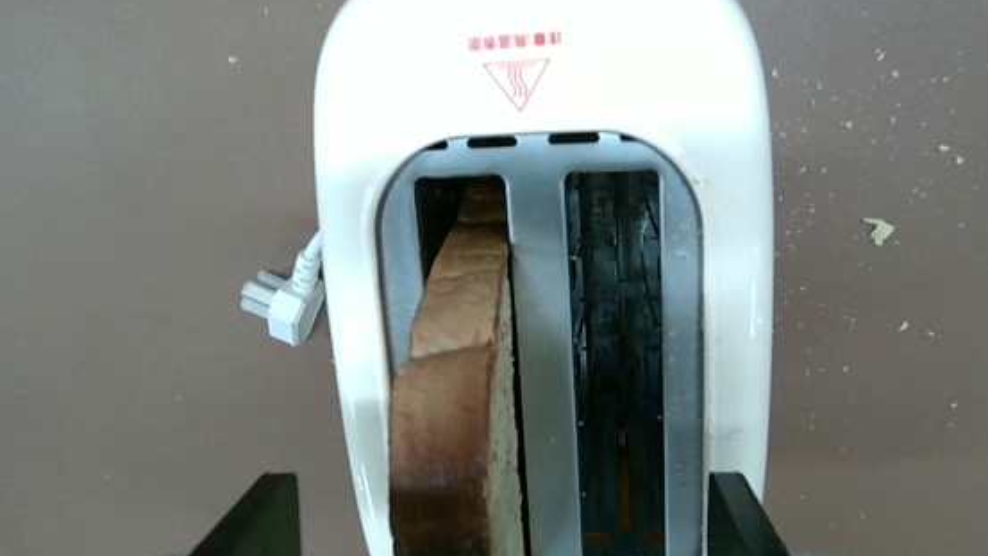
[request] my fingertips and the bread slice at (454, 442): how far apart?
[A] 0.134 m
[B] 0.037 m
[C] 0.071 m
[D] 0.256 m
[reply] B
